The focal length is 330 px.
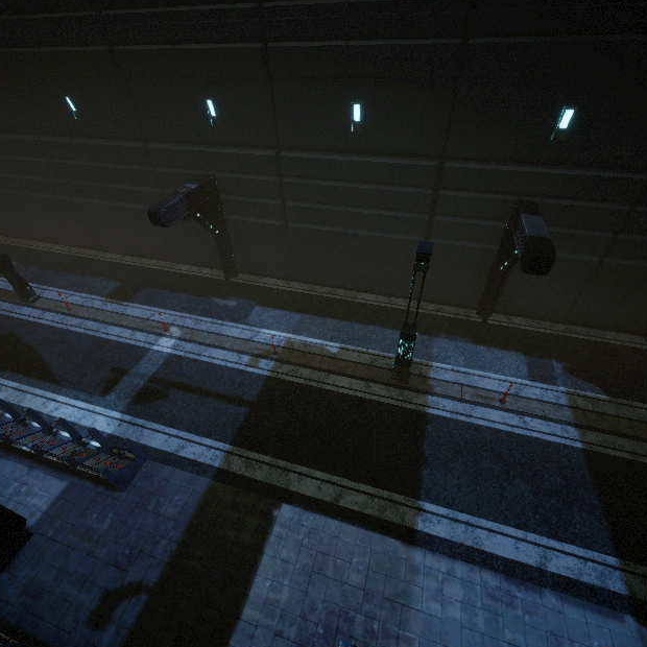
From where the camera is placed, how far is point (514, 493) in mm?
8989

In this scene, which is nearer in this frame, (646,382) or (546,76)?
(546,76)

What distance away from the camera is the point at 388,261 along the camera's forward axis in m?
14.4

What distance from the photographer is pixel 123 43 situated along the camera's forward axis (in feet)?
38.3

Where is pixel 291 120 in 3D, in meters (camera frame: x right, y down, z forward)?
(-1.13, -7.22, 11.82)

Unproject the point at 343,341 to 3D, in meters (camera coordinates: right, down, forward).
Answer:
(0.81, 0.73, 13.38)

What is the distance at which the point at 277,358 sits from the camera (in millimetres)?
12813

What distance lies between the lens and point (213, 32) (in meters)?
10.6

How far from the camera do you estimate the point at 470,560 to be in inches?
312

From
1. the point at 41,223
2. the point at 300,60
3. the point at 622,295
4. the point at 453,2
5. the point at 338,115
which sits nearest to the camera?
the point at 453,2

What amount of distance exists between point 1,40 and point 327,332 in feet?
55.3

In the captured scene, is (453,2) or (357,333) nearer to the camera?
(453,2)

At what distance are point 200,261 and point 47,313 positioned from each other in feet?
23.5

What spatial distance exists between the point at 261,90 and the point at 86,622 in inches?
607

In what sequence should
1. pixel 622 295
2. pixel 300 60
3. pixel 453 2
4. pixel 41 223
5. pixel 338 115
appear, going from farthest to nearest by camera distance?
pixel 41 223 > pixel 622 295 > pixel 338 115 > pixel 300 60 > pixel 453 2

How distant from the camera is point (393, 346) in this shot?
13079mm

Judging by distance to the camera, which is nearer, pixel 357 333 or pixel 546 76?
pixel 546 76

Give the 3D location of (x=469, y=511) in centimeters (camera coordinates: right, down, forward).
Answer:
(378, 489, 870)

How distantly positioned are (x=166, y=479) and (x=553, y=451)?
11.2m

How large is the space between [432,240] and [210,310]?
392 inches

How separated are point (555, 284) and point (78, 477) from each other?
685 inches

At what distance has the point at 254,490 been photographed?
30.4 feet

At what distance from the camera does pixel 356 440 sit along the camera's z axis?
33.6 ft
